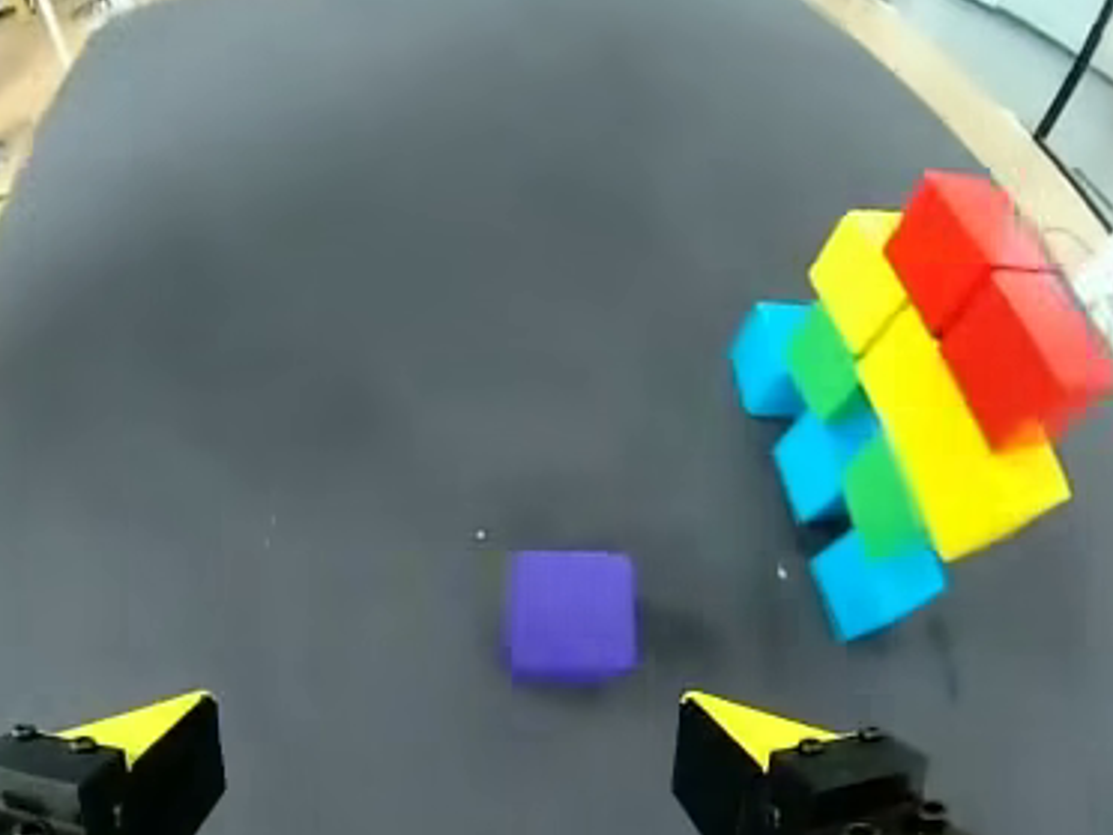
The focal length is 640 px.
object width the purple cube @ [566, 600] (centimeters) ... 3.2
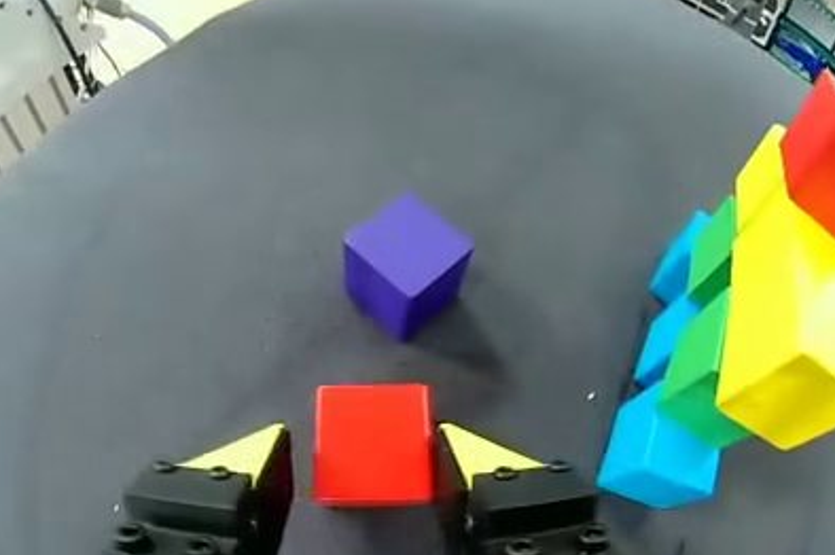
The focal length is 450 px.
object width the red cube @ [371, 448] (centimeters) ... 2.6
